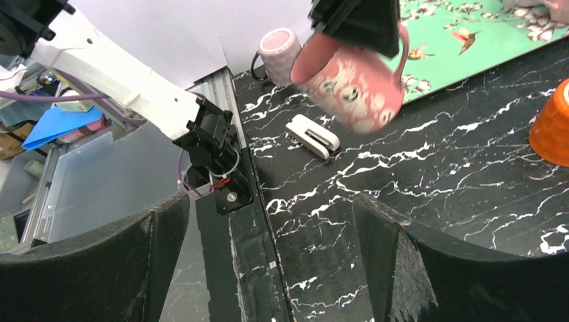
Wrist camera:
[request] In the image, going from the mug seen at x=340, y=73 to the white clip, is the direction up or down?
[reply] Down.
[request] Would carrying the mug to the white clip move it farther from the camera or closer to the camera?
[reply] Farther.
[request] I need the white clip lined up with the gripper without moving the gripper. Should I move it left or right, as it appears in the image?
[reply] Left.
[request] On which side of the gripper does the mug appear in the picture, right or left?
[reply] Right.
